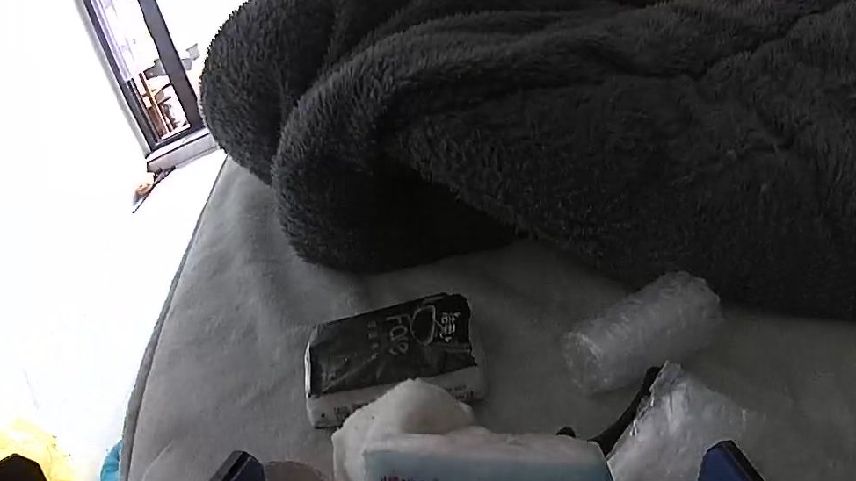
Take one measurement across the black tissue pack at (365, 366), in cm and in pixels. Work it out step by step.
Actual size ≈ 7.1 cm
Endpoints: (305, 379), (473, 343)
Apparent size = √((473 − 305)² + (379 − 343)²) = 172 px
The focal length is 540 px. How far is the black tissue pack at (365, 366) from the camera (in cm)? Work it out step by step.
Depth = focal length × actual size / apparent size = 540 × 7.1 / 172 = 22.3 cm
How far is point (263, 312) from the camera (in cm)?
28.2
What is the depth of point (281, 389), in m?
0.236
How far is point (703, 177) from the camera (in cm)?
20.5
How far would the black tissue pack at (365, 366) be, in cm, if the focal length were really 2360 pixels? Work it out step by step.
Depth = focal length × actual size / apparent size = 2360 × 7.1 / 172 = 97.4 cm
